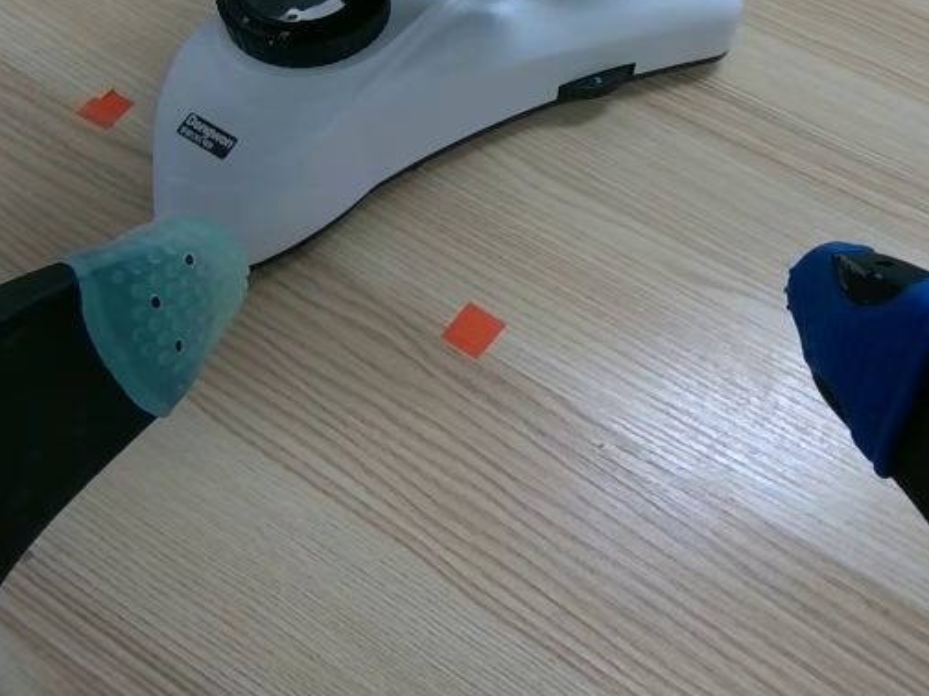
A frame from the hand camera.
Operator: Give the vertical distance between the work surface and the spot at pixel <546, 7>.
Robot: 2.2 inches
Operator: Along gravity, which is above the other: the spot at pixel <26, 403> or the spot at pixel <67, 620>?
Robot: the spot at pixel <26, 403>
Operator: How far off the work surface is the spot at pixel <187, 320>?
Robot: 7.3 inches
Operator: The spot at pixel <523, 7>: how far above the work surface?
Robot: 2.3 inches
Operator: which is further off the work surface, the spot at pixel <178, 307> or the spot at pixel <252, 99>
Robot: the spot at pixel <178, 307>
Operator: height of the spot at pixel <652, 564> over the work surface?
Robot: 0.0 inches
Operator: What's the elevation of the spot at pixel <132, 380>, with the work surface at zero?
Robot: 7.4 inches
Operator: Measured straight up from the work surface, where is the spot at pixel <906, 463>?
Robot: 7.4 inches
